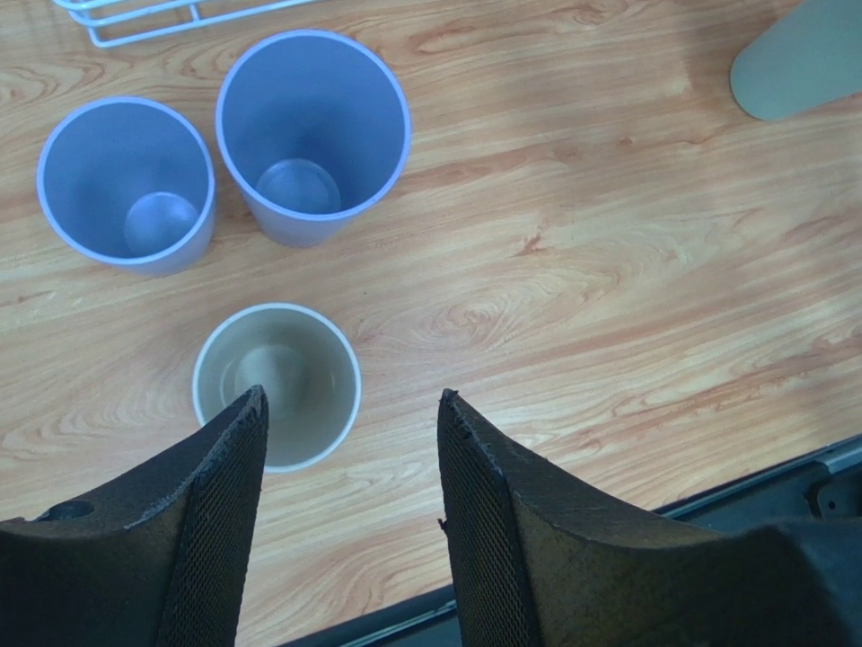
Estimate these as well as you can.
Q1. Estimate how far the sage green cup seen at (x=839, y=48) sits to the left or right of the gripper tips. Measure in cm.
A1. Best guess: 29.8 cm right.

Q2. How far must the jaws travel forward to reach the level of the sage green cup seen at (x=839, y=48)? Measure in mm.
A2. 285 mm more.

